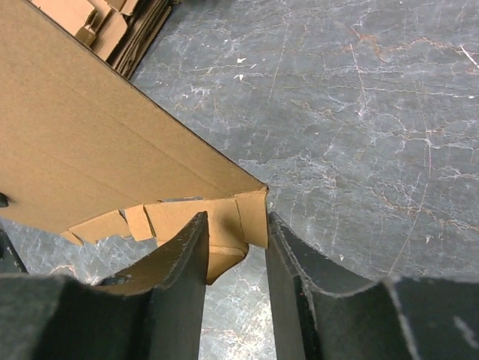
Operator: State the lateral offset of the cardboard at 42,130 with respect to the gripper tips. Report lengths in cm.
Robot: 8.5 cm left, approximately.
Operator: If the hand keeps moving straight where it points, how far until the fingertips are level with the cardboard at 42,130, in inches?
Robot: 1.0 in along the approach axis.
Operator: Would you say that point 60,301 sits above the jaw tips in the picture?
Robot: No.
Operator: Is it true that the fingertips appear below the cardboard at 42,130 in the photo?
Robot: Yes.
